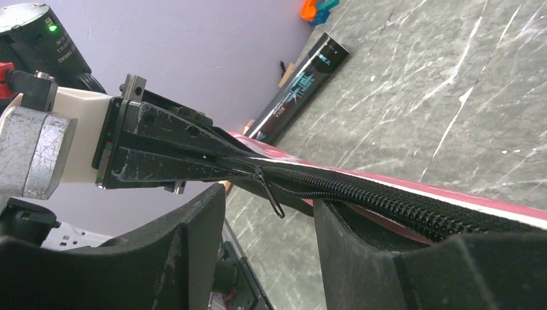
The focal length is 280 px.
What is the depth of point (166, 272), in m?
0.07
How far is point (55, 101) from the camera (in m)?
0.14
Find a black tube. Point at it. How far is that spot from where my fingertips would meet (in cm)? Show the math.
Where the fingertips would meet: pixel (267, 189), depth ~ 14.9 cm
Black tube: pixel (325, 57), depth ~ 57.2 cm
Ahead = object depth - fingertip depth = 57.2 - 14.9 = 42.3 cm
Right of the fingertips ~ 10.2 cm
Down from the fingertips ~ -21.5 cm
Straight-line distance = sqrt(ahead**2 + right**2 + down**2) = sqrt(42.3**2 + 10.2**2 + (-21.5)**2) = 48.5 cm
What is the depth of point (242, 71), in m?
0.77
